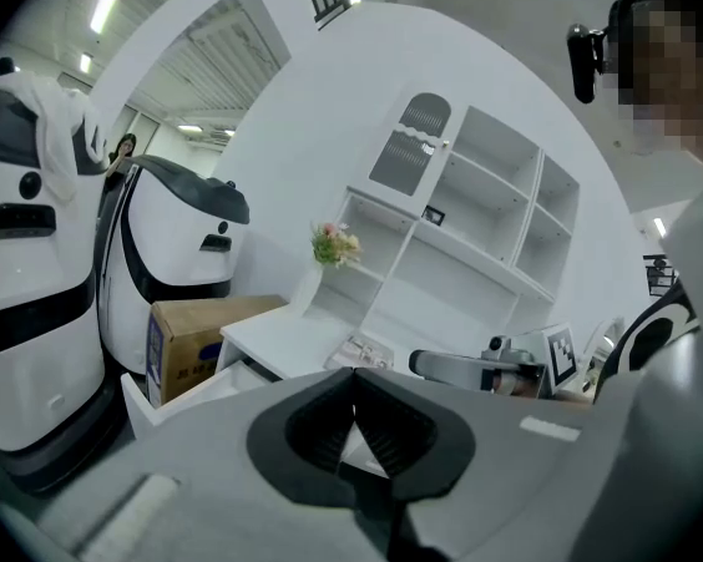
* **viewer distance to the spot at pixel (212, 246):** 66.1 cm
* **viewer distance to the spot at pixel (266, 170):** 104.4 cm
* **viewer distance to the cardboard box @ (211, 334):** 47.6 cm
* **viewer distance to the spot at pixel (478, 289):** 86.7 cm
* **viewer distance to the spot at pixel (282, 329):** 52.9 cm
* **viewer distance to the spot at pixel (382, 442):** 7.8 cm
